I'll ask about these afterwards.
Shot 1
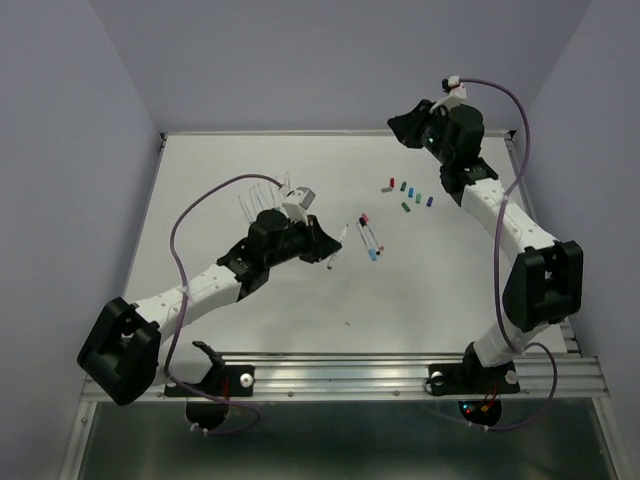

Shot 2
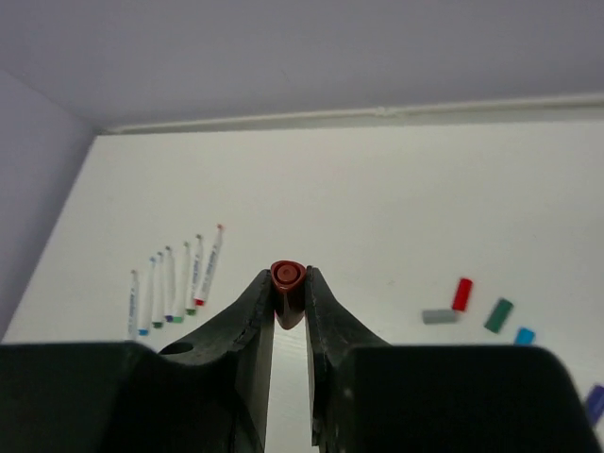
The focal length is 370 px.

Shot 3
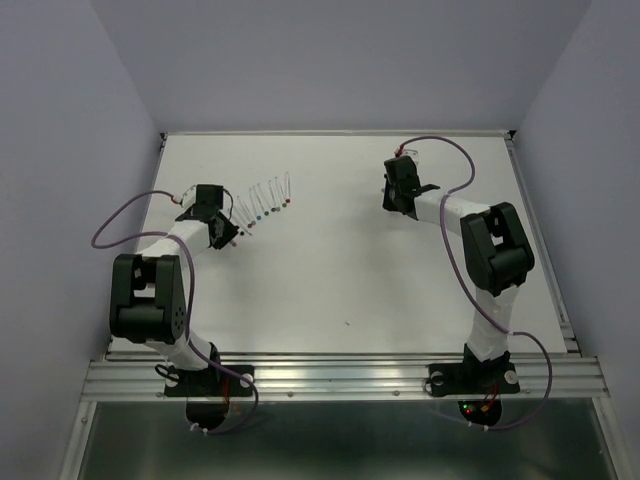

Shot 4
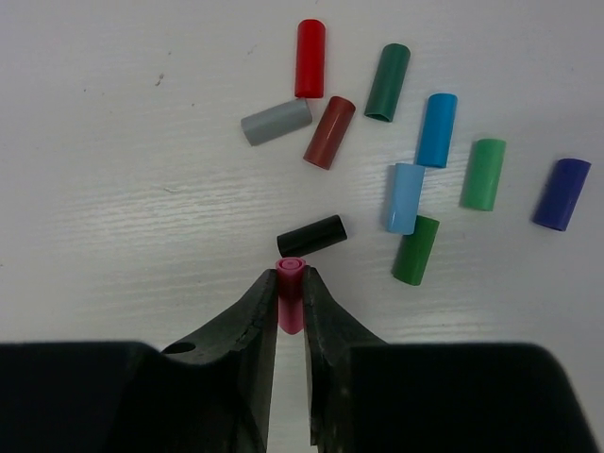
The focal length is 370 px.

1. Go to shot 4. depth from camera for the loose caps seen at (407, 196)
16.1 cm
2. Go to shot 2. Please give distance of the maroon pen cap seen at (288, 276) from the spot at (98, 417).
9.8 cm
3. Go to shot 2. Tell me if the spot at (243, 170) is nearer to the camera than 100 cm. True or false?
true
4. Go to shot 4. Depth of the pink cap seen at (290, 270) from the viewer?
14.5 cm
